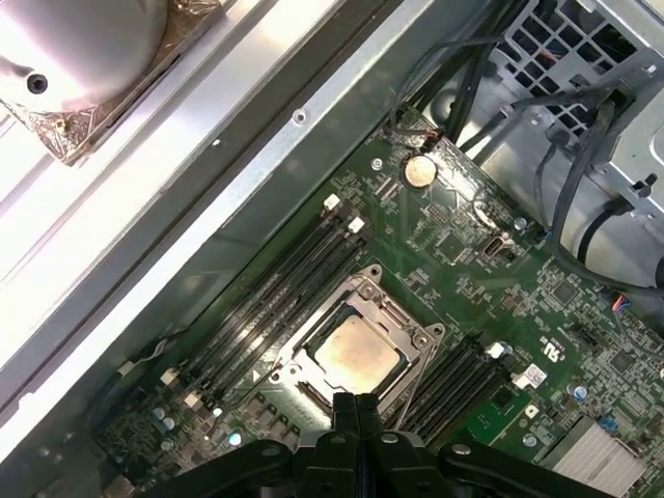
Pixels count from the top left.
what is distance between the spot at pixel [158, 463] and the spot at pixel [596, 469]
In cm, please. No need to be exact. 28 centimeters
what is distance between the spot at pixel [84, 106] and the spot at pixel [630, 121]
In cm, please. No need to be exact. 32 centimeters
what is distance between the spot at pixel [276, 297] and the spot at pixel [212, 71]
In cm, please. No need to be exact. 17 centimeters
Which of the spot at pixel [630, 121] and the spot at pixel [212, 71] is at the greater distance from the camera? the spot at pixel [212, 71]
I want to know how far the spot at pixel [276, 297] is from the camera. In cm, please. No need to be exact. 27 centimeters
